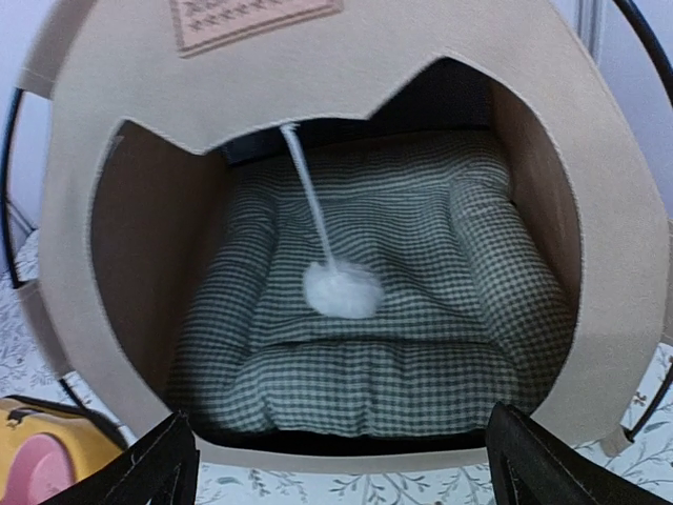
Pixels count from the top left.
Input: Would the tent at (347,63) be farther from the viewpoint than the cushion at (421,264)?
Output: No.
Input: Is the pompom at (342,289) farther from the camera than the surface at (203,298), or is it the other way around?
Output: The surface at (203,298).
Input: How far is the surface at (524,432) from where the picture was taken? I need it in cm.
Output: 7.6 centimetres.
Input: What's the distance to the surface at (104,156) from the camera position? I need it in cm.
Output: 13.2 centimetres.
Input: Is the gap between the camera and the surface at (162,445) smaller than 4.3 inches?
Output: Yes.
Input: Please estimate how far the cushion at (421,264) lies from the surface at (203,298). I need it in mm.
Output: 199 millimetres.
